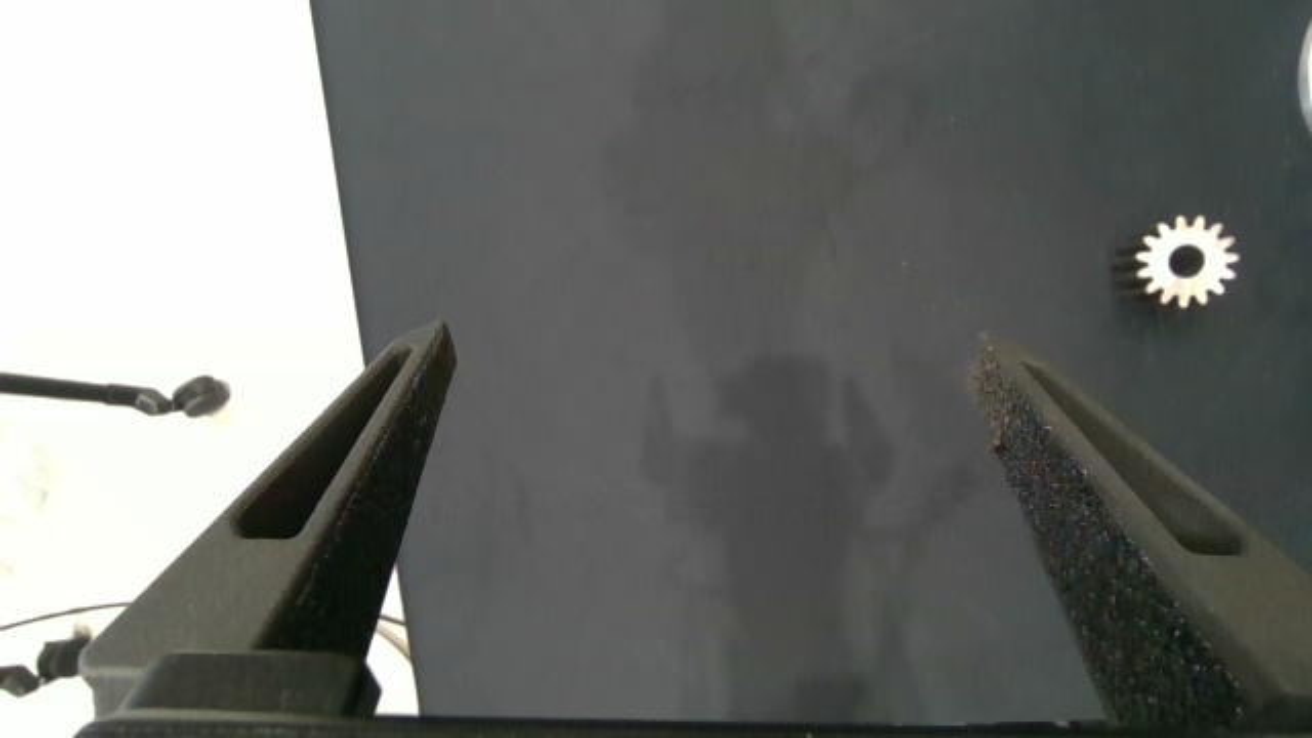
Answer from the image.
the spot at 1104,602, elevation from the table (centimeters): 28
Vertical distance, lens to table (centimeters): 37
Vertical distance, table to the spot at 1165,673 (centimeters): 29
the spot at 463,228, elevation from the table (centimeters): 0
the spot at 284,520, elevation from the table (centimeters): 30
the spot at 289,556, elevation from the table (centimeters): 30
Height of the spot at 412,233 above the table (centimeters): 0
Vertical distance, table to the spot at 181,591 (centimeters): 31
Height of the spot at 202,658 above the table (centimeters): 32
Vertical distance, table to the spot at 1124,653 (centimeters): 28
